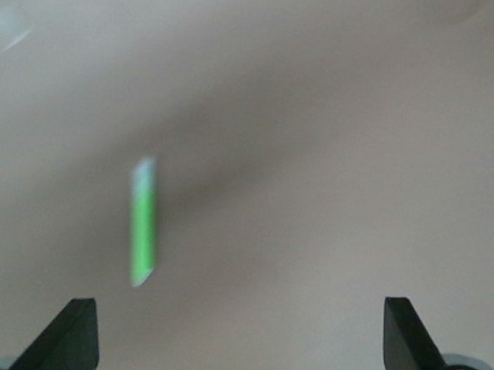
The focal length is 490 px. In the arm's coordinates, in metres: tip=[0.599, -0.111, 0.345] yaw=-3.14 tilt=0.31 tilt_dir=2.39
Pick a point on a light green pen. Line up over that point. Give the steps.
Light green pen: pixel (144, 185)
Where the gripper would land: (182, 88)
Gap right in the image: about -0.046 m
Gap up in the image: about -0.096 m
Image right, in the arm's axes = (cos(yaw), sin(yaw)) = (cos(-3.14), sin(-3.14)) = (-1.000, -0.002)
Image up, in the arm's axes = (-sin(yaw), cos(yaw)) = (0.002, -1.000)
Move = gap right * image right + gap up * image up = -0.046 * (-1.000, -0.002) + (-0.096) * (0.002, -1.000) = (0.046, 0.096) m
New position = tip + move = (0.599, -0.111) + (0.046, 0.096) = (0.645, -0.015) m
Distance to move = sqrt(0.046^2 + 0.096^2) = 0.106 m
Lined up before the move (within 0.02 m)? 0.106 >= 0.02, so no
